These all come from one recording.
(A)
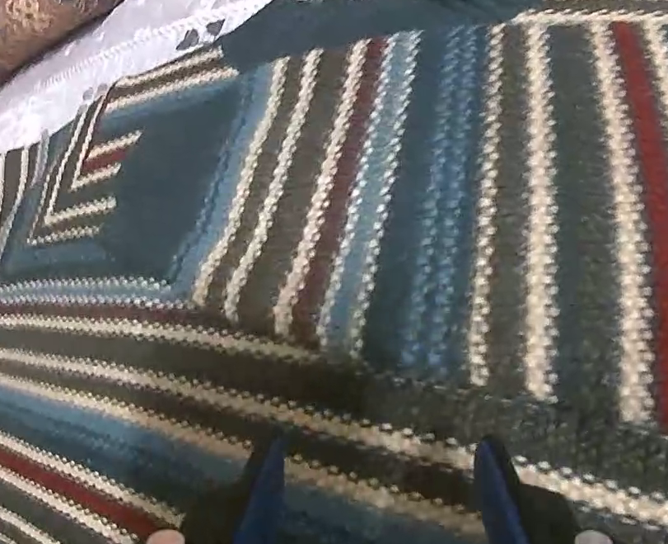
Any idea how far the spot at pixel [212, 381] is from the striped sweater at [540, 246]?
about 5.3 in
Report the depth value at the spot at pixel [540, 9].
about 7.4 in
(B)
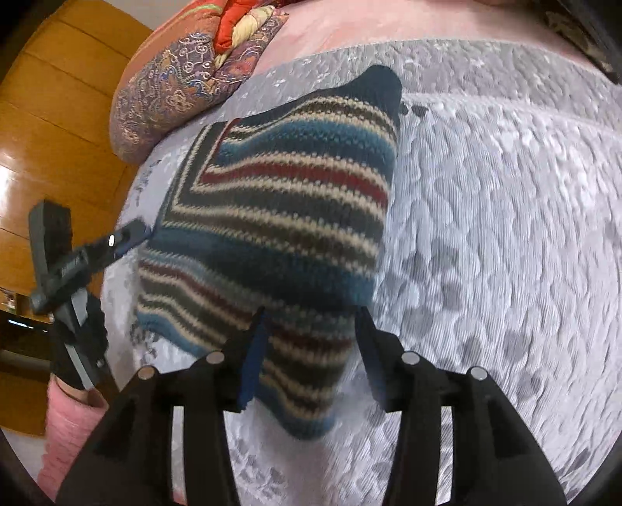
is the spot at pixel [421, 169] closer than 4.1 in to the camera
no
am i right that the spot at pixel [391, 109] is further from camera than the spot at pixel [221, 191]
no
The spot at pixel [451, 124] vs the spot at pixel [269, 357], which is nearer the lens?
the spot at pixel [269, 357]
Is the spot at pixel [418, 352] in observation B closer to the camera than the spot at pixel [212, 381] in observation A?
yes
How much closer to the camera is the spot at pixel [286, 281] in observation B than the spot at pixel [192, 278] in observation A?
3.3 in
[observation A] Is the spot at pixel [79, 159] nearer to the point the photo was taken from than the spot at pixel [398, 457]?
no
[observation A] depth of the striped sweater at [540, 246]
about 5.8 in
